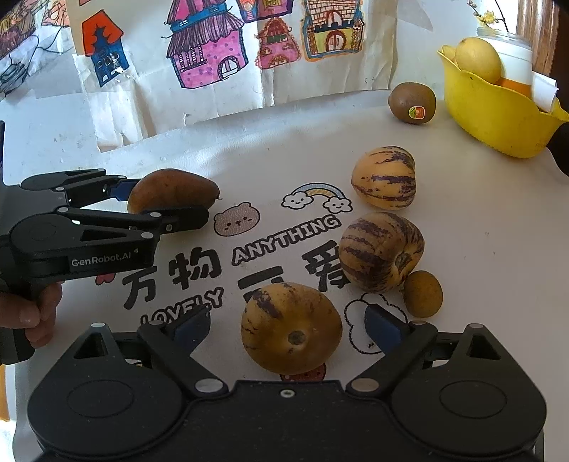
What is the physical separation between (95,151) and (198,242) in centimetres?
18.4

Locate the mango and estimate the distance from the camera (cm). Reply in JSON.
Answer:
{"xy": [171, 187], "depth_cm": 17.7}

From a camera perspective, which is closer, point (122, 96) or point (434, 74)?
point (122, 96)

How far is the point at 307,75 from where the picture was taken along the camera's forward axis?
0.256m

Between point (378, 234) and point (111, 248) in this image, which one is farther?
point (378, 234)

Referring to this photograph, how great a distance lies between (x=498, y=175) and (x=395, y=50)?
21.1 cm

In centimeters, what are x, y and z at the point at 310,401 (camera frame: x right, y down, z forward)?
(0.5, 3.5, 5.1)

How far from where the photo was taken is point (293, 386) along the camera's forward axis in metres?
0.057

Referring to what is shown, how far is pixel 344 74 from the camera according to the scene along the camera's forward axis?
0.889 ft

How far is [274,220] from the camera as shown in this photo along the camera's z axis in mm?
213

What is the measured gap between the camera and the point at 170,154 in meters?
0.277

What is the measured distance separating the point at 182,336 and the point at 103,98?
10.01 inches

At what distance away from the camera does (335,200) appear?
0.221 meters

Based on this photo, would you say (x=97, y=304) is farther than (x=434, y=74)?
No

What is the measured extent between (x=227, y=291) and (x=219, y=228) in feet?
0.194

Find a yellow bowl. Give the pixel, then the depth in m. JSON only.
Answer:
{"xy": [491, 117], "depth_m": 0.214}

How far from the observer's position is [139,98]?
0.684 ft

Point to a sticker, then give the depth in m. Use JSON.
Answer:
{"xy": [417, 113], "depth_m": 0.273}

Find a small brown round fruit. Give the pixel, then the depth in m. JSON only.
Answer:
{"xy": [423, 293], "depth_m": 0.141}

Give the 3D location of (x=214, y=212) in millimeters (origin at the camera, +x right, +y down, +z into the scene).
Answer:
(-63, -28, 223)

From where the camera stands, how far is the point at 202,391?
5.3 cm

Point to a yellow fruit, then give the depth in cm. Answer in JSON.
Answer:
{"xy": [478, 60], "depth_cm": 17.2}
